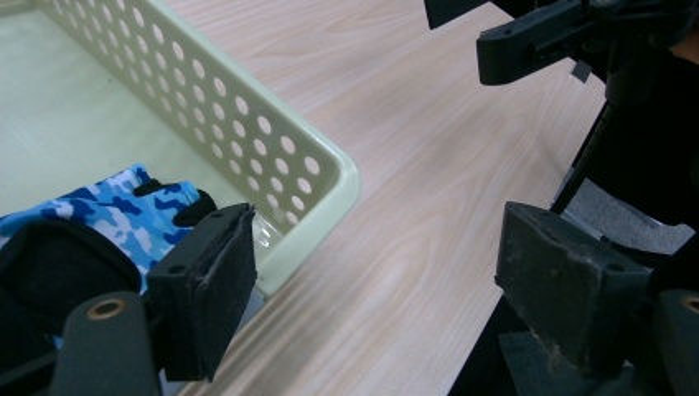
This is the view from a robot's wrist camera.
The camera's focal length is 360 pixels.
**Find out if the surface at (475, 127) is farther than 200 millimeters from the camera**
Yes

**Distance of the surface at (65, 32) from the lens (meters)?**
0.245 meters

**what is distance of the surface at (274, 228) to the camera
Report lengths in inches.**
8.3 inches

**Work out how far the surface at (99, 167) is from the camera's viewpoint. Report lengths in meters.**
0.202 meters

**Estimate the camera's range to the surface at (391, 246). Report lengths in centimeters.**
23.2 centimeters

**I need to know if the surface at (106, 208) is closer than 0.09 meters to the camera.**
No

